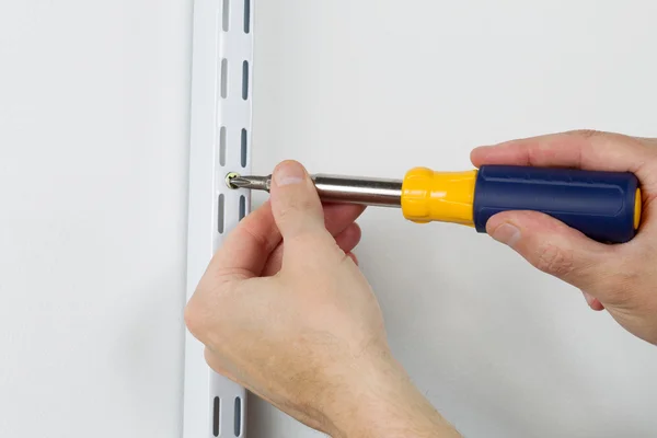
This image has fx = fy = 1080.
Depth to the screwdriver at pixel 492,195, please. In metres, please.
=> 0.506 metres from the camera.
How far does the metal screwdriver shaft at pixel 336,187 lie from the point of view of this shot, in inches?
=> Estimated at 21.4 inches.
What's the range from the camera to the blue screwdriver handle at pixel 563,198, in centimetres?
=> It's roughly 49.7 centimetres from the lens.
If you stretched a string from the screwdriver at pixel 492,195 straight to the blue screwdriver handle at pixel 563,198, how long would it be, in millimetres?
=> They're about 33 millimetres apart.
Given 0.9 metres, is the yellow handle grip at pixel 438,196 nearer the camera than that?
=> Yes.
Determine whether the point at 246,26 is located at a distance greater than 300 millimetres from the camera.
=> Yes.
